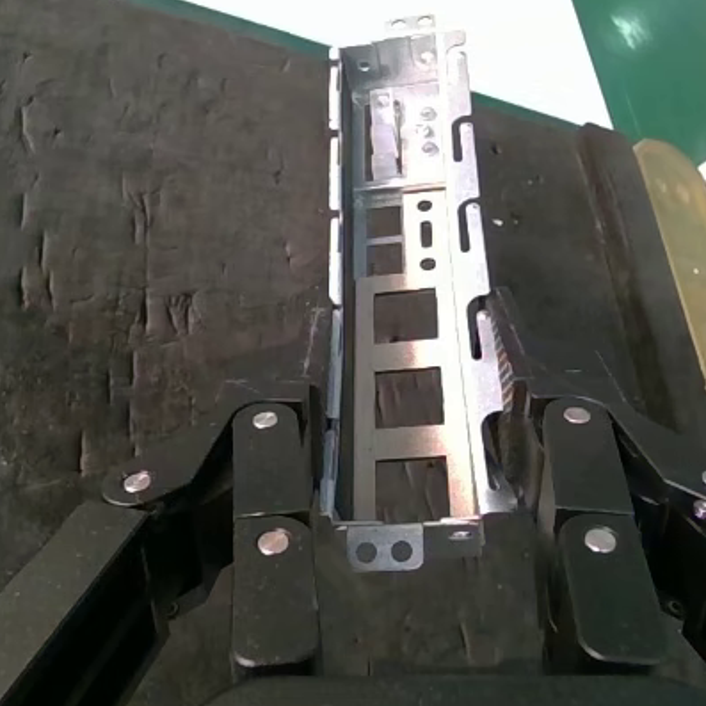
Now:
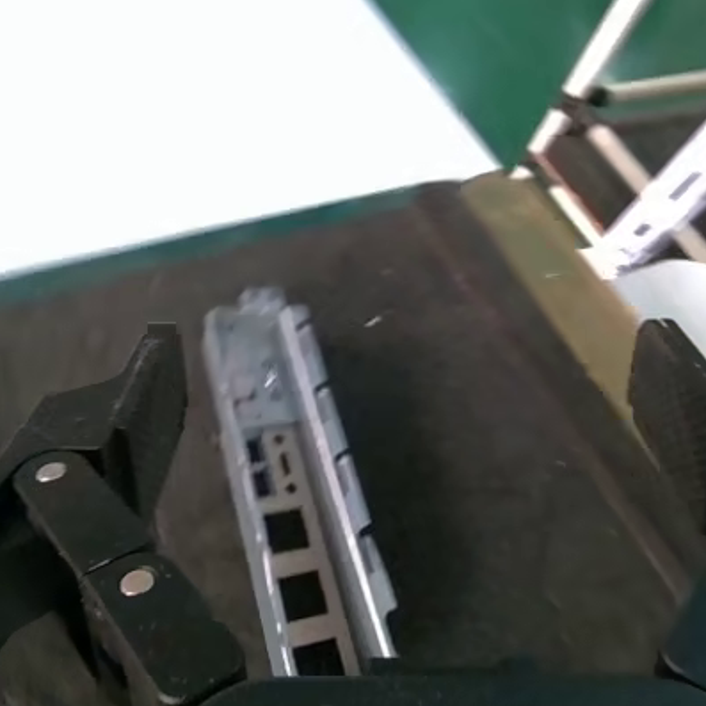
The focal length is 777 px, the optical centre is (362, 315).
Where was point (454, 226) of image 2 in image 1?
[609, 174]
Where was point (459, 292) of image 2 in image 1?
[595, 240]
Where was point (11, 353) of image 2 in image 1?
[108, 50]
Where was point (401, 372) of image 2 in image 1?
[507, 286]
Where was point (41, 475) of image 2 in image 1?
on the gripper
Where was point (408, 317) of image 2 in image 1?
[534, 237]
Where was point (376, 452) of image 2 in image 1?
hidden
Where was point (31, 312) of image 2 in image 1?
[146, 23]
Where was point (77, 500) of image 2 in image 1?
on the gripper
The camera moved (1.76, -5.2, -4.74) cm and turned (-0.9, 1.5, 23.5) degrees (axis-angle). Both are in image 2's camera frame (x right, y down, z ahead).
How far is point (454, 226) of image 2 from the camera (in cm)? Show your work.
In image 1: (609, 174)
Lens distortion: small
Without the rotation = (609, 174) rotated by (0.9, -1.5, -23.5) degrees = (510, 80)
Disparity in y = 80 − 226 = -146 px
Pixels from centre = 80 − 315 = -235 px
Depth = (focal length × move down − pixels from centre × move ahead) ÷ disparity = (777 × (-5.2) − (-235) × (-4.74)) ÷ (-146) = (-4040.4 − 1113.9) ÷ (-146) = -5154.3 ÷ (-146) = 35.3 cm
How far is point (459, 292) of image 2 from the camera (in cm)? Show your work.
In image 1: (595, 240)
Lens distortion: small
Without the rotation = (595, 240) rotated by (0.9, -1.5, -23.5) degrees = (523, 146)
Disparity in y = 146 − 292 = -146 px
Pixels from centre = 146 − 315 = -169 px
Depth = (focal length × move down − pixels from centre × move ahead) ÷ disparity = (777 × (-5.2) − (-169) × (-4.74)) ÷ (-146) = (-4040.4 − 801.06) ÷ (-146) = -4841.46 ÷ (-146) = 33.2 cm
